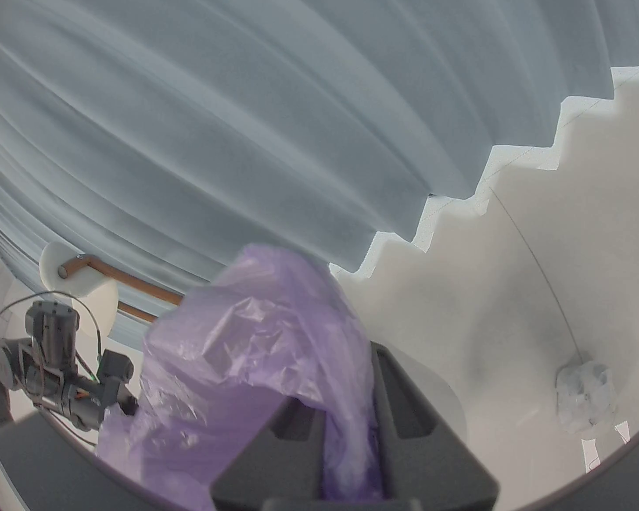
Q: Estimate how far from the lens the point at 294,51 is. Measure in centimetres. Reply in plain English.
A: The point at 294,51 is at a depth of 27.7 cm.
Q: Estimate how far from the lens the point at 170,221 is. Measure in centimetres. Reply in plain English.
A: The point at 170,221 is at a depth of 54.7 cm.
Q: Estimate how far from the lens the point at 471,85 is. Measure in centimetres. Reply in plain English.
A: The point at 471,85 is at a depth of 29.0 cm.
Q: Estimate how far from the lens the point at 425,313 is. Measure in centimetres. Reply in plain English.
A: The point at 425,313 is at a depth of 43.5 cm.
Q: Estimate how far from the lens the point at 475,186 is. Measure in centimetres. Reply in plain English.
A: The point at 475,186 is at a depth of 39.8 cm.
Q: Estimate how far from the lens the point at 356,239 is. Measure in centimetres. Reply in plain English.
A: The point at 356,239 is at a depth of 62.2 cm.
